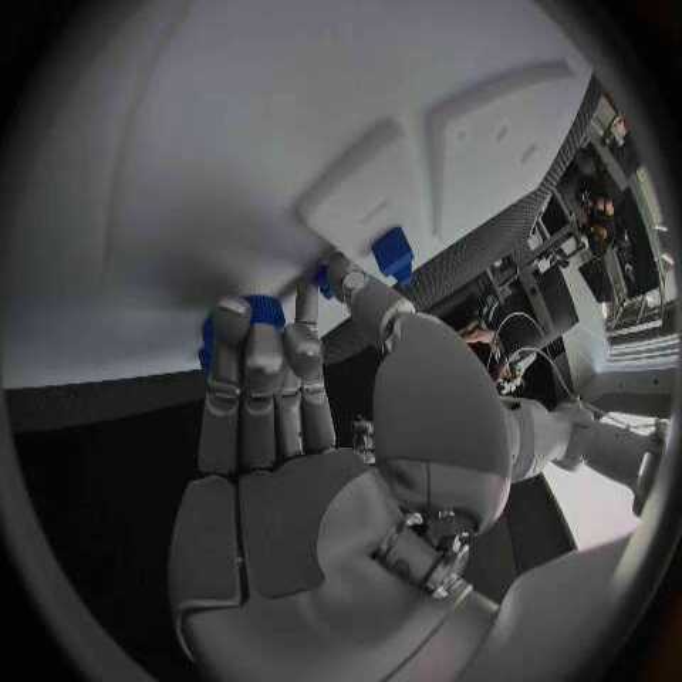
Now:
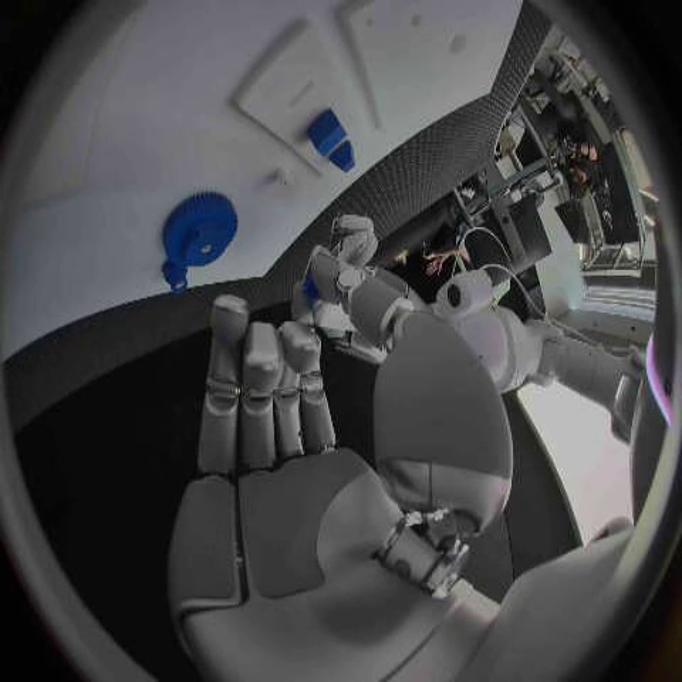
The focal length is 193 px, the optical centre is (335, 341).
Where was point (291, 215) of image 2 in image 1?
[337, 310]
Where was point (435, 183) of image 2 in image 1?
[472, 269]
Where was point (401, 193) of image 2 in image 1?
[440, 281]
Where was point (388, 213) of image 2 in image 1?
[424, 297]
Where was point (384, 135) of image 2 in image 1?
[439, 240]
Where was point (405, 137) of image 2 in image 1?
[457, 239]
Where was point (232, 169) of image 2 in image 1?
[285, 277]
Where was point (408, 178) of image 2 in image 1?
[450, 269]
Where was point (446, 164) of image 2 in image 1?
[486, 252]
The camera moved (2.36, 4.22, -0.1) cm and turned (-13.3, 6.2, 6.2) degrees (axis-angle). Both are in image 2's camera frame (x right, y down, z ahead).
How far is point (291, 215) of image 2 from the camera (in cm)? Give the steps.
Same point in image 1: (337, 310)
Lens distortion: too large to triangulate
Depth ≈ 20.0 cm
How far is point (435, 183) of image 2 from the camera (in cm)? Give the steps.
Same point in image 1: (472, 269)
Lens distortion: too large to triangulate
Depth ≈ 34.8 cm
